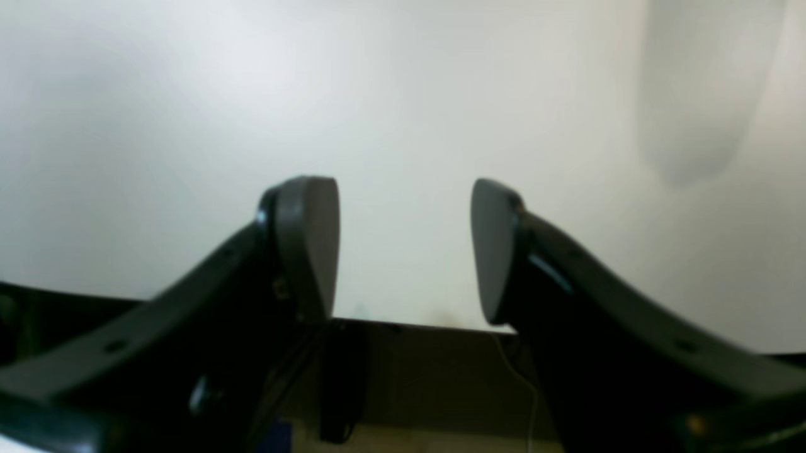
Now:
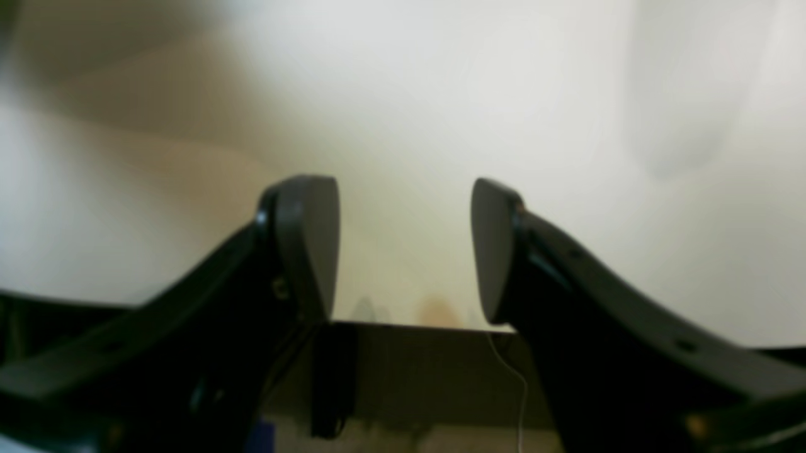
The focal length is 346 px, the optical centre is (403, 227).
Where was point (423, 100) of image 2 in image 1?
[442, 108]
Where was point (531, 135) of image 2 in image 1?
[546, 141]
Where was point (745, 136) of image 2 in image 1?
[756, 142]
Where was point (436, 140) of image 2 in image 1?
[454, 146]
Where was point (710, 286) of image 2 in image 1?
[723, 289]
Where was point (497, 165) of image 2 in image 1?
[513, 170]
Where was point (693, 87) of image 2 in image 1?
[704, 95]
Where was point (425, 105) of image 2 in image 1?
[445, 112]
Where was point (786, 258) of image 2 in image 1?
[799, 262]
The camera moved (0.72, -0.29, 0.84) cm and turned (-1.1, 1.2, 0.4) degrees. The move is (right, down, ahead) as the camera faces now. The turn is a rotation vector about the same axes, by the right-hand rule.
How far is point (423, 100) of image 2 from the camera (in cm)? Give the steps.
Match in image 1: (442, 108)
Lens distortion: small
With the camera's turn undone = (442, 108) rotated by (1.1, -1.2, -0.4) degrees = (434, 101)
Shift in x = 434 - 423 = 11 px
Pixels from centre = 434 - 403 = 31 px
Depth = (focal length * move right - pixels from centre * move ahead) / shift = (346 * 0.72 - 31 * 0.84) / 11 = (249.12 - 26.04) / 11 = 223.08 / 11 = 20.3 cm
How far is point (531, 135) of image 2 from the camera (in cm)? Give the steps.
Match in image 1: (546, 141)
Lens distortion: small
With the camera's turn undone = (546, 141) rotated by (1.1, -1.2, -0.4) degrees = (538, 134)
Shift in x = 538 - 531 = 7 px, too small to triangulate
Estimated depth ≈ 20.1 cm
